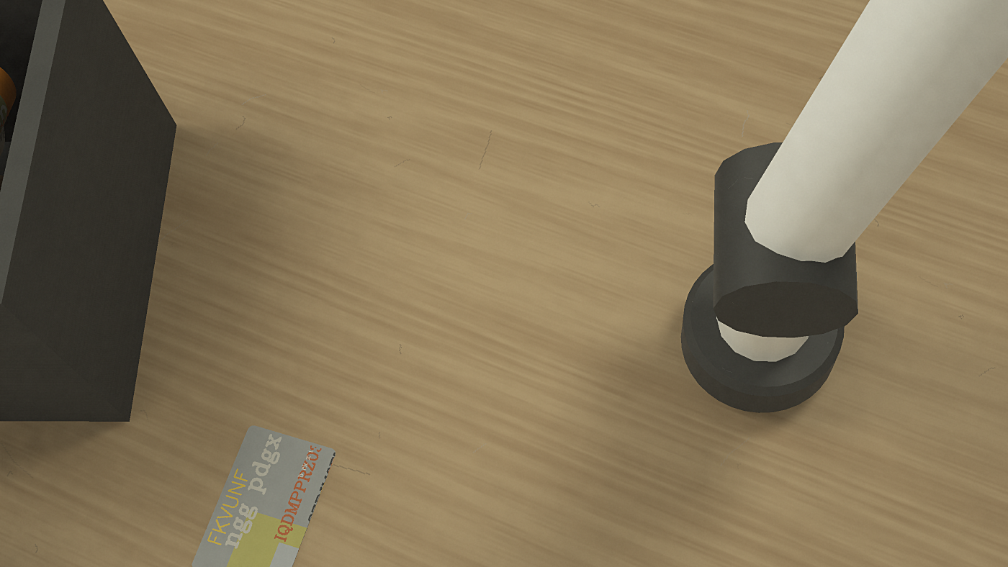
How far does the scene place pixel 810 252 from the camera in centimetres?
56.5

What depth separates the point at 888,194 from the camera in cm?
52.2

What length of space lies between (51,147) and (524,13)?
0.330m

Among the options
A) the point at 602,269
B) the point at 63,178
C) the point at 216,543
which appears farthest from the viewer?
the point at 602,269

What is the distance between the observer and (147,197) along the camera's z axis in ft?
2.527

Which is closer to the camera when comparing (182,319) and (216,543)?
(216,543)

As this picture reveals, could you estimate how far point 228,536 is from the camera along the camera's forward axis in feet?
2.316

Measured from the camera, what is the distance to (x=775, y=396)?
0.684 metres

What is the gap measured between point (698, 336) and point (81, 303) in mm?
330

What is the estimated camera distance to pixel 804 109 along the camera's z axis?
0.519 m

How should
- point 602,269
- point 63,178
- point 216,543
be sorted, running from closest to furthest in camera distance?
point 63,178 → point 216,543 → point 602,269

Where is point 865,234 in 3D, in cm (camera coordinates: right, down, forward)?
(21.3, -2.9, 75.2)

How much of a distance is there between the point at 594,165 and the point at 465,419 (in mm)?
179

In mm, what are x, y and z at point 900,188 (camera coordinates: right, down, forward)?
(236, -56, 763)

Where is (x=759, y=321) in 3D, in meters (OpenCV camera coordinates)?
(0.122, 0.018, 0.612)

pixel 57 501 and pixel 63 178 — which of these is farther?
pixel 57 501

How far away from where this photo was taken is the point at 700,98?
2.624ft

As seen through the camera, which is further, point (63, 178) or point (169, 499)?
point (169, 499)

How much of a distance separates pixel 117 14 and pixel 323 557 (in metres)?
0.405

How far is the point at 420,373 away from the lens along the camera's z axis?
2.421 ft

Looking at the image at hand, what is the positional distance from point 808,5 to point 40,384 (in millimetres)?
520

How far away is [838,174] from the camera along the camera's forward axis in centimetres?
50.7

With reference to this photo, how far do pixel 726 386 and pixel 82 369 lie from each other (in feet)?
1.124
